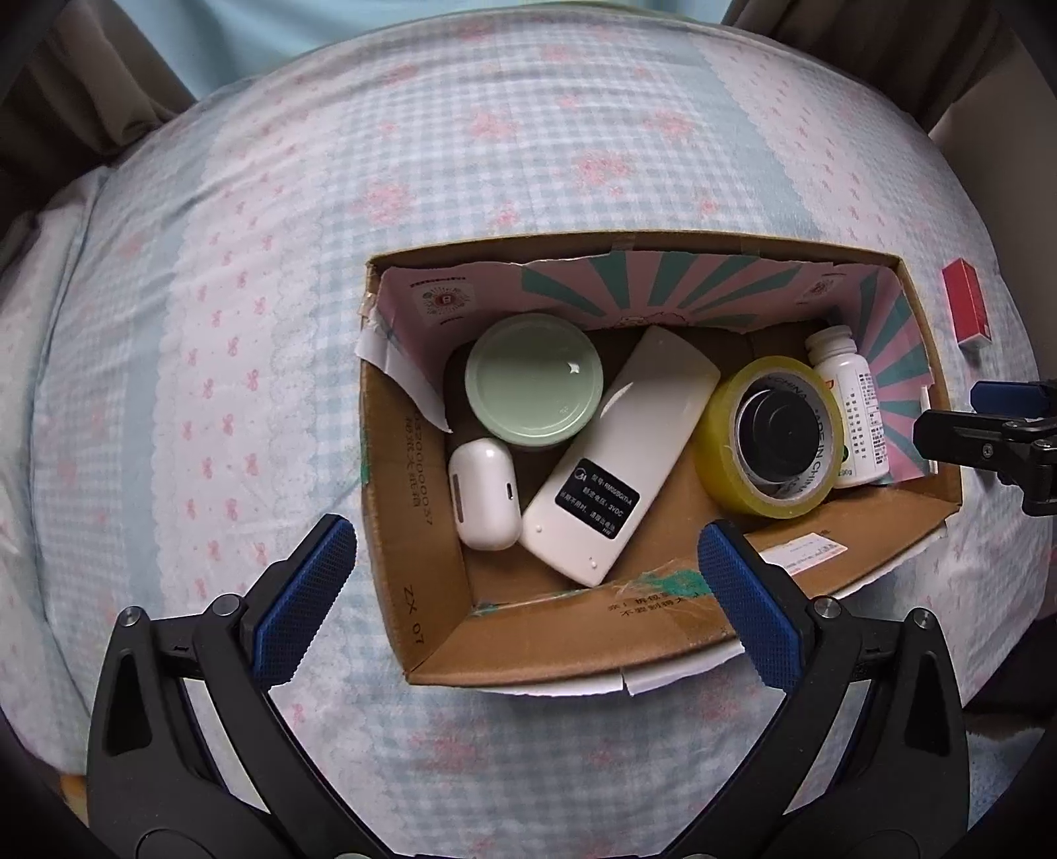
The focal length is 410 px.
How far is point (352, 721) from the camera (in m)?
0.207
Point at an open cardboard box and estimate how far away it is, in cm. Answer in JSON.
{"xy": [420, 569], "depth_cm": 16.6}
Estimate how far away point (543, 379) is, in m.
0.208
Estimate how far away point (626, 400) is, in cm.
23.0
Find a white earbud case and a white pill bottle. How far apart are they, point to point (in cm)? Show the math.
White earbud case: at (483, 496), depth ≈ 20.9 cm
White pill bottle: at (856, 410), depth ≈ 20.0 cm
Difference across the image ≈ 24.3 cm
Depth difference = 20.9 - 20.0 = 0.9 cm
Total distance = √(difference across the image² + depth difference²) = √(24.3² + 0.9²) = 24.3 cm
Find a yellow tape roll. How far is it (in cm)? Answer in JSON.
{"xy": [721, 437], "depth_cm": 20.8}
